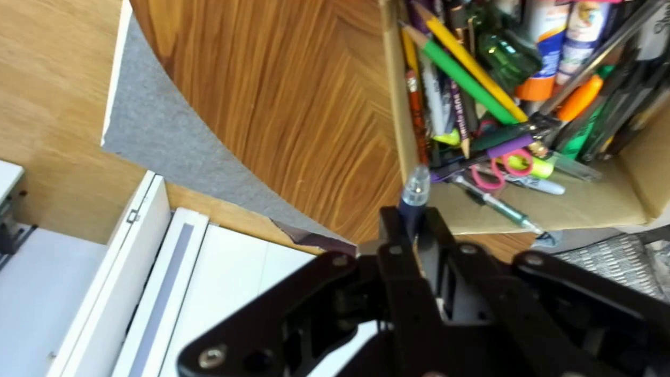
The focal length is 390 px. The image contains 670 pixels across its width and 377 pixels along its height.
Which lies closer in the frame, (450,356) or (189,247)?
(450,356)

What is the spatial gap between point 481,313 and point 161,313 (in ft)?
6.663

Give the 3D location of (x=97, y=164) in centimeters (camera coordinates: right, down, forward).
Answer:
(-112.9, -11.2, 187.6)

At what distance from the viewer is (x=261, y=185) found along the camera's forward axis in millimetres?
1188

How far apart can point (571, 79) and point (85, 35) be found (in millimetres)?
1521

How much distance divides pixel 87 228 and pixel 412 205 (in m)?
2.698

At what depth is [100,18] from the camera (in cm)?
127.7

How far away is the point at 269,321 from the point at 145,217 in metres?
1.910

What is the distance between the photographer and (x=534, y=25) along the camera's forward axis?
26.4cm

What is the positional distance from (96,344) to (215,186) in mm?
848

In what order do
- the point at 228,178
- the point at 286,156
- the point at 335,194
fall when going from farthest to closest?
the point at 228,178 → the point at 335,194 → the point at 286,156

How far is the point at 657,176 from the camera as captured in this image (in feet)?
0.995

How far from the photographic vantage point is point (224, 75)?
36.9 cm

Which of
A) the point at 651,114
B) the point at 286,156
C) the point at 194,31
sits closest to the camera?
the point at 651,114

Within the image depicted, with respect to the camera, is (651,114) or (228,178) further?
(228,178)

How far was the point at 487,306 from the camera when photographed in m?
0.095

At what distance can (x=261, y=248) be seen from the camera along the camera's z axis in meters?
2.278

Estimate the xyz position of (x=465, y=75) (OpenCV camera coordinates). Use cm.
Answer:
(8.9, -7.7, 26.8)

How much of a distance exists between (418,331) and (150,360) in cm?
198.9

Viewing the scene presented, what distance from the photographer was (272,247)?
2317 mm

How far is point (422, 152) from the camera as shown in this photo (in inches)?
13.87

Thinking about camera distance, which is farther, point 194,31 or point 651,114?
point 194,31

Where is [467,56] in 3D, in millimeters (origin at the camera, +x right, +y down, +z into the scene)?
(87, -86, 256)
